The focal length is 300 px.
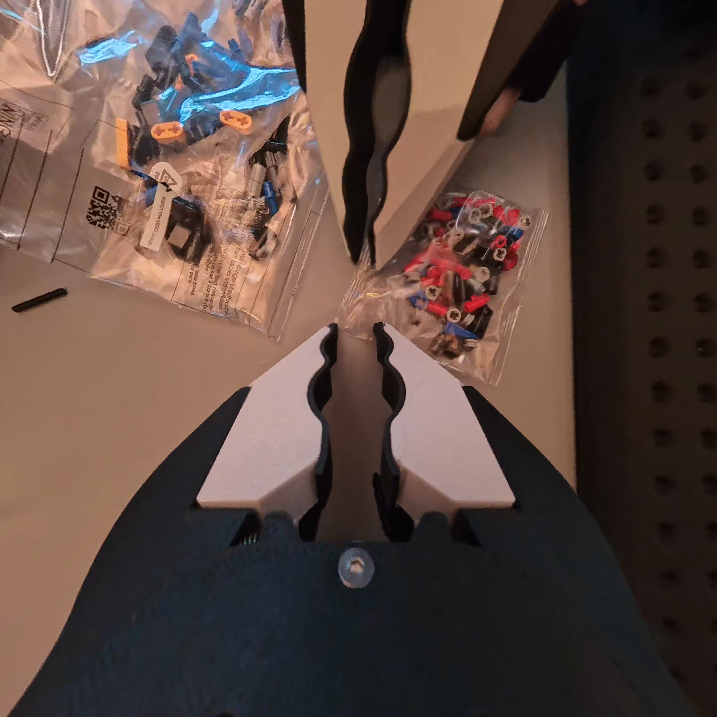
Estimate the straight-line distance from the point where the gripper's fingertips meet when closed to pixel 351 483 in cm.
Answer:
7.9

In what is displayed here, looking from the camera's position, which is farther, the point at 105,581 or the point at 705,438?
the point at 705,438

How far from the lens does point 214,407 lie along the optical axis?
149 millimetres

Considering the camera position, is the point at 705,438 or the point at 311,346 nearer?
the point at 311,346

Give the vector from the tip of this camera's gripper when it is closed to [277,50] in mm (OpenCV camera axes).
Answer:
(-42, -143, 3)

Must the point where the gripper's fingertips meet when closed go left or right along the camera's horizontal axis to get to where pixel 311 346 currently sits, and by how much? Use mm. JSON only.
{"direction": "left", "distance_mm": 18}

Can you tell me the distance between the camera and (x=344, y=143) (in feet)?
0.37

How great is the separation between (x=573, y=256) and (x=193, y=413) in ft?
0.70

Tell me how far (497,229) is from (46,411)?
24.4 centimetres

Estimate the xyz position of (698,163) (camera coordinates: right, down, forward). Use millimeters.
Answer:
(167, -95, 147)

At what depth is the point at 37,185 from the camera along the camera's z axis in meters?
0.12

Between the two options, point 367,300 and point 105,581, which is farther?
point 367,300

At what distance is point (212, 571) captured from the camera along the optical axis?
4.9 centimetres

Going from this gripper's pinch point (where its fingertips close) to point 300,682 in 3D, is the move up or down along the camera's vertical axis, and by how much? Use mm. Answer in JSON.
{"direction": "down", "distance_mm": 57}

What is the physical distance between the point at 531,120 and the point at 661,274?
0.346 ft

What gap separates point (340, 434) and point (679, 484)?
161 millimetres

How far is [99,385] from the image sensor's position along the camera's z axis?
147 mm

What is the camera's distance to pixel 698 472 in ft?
0.46

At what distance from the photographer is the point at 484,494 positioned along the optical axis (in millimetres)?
64

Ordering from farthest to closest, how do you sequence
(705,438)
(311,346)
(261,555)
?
(705,438) > (311,346) > (261,555)

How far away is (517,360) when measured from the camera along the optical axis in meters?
0.16

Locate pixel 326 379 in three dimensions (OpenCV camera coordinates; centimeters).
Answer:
(-1.1, 0.8, 10.6)

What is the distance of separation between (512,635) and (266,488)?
0.05 metres

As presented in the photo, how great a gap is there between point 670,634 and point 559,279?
17.4cm

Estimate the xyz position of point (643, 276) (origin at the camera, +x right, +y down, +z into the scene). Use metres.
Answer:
(0.137, -0.040, 0.145)

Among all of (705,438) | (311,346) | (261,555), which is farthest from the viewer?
(705,438)

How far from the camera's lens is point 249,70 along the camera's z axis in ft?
0.50
